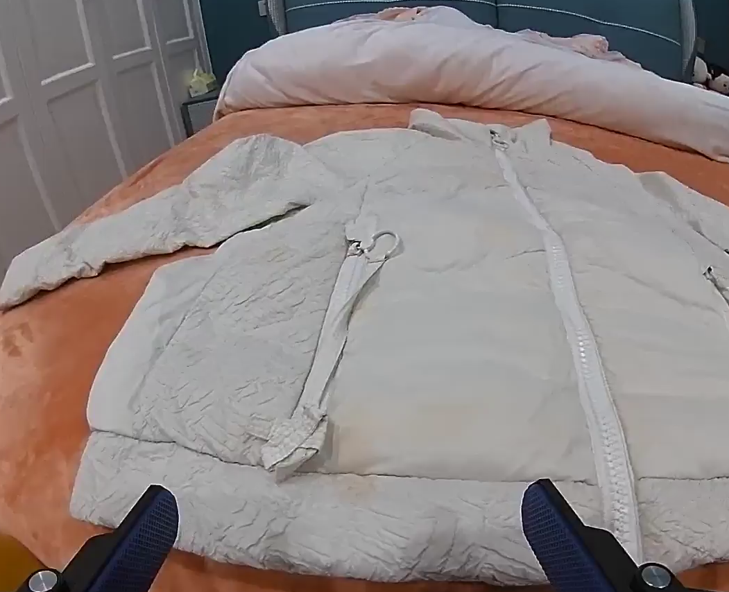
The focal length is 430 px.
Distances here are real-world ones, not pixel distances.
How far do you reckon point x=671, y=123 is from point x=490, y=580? That's roughly 107.8 cm.
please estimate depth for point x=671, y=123 76.8 cm from the camera.
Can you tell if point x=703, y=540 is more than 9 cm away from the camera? yep
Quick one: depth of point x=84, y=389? Roughly 25.9 cm from the viewpoint.
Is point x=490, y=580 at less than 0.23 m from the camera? yep
